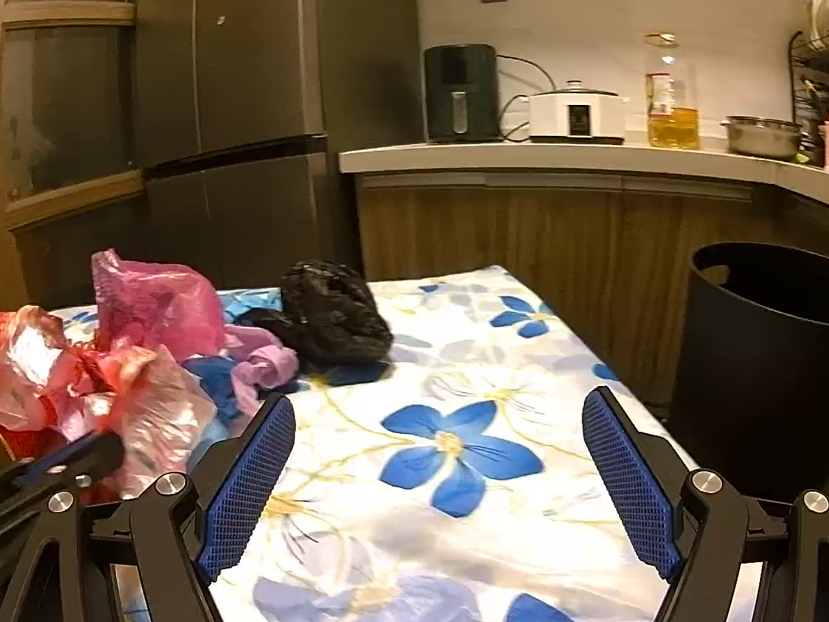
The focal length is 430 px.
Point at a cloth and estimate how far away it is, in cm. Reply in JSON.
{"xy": [444, 471], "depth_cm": 22.8}
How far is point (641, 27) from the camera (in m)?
1.104
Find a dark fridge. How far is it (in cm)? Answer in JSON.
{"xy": [260, 47], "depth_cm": 81.7}
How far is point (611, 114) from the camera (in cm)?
100.8
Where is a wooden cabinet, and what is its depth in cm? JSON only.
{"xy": [444, 219], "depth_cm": 96.9}
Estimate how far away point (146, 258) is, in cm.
122.9
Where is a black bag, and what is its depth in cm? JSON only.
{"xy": [331, 315], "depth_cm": 29.4}
